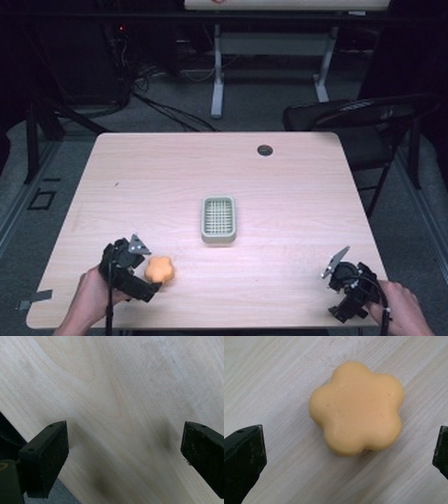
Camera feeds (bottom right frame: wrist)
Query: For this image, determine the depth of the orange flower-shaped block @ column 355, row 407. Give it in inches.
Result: 4.2 inches
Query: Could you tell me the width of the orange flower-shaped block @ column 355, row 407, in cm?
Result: 5.8 centimeters
